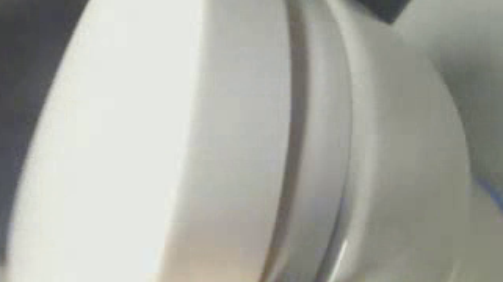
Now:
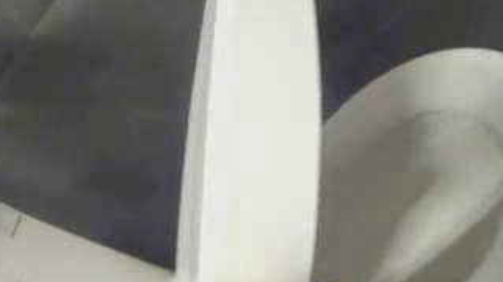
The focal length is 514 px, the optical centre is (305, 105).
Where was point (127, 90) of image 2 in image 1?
out of view
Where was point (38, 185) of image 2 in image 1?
out of view
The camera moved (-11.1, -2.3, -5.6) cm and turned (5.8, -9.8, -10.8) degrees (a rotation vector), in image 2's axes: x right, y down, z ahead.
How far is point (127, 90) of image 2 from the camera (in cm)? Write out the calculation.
Same point in image 1: out of view, so can't triangulate
Depth ≈ 72.3 cm
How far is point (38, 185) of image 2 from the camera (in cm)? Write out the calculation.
Same point in image 1: out of view, so can't triangulate
Depth ≈ 78.8 cm
